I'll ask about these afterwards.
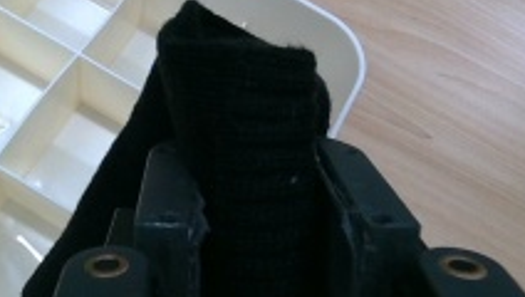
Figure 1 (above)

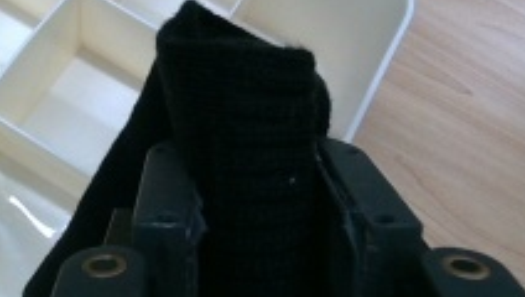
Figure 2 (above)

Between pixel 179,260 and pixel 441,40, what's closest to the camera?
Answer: Pretty sure it's pixel 179,260.
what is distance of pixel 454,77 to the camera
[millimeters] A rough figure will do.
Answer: Looks like 301 mm.
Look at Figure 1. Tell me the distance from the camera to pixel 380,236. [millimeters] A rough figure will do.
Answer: Somewhere near 74 mm.
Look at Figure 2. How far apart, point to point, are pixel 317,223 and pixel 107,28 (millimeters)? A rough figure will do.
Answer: approx 166 mm
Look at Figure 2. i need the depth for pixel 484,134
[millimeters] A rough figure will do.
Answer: Approximately 293 mm.
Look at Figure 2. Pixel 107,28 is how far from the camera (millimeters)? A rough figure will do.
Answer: Somewhere near 223 mm.
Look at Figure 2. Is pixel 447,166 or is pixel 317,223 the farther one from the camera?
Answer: Pixel 447,166.
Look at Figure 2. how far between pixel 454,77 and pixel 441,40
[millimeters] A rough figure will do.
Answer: Around 23 mm, point to point.
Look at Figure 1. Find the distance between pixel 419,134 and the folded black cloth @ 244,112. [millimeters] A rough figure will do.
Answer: Roughly 266 mm in a straight line.
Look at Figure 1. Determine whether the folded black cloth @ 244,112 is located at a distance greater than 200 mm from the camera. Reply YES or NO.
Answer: NO
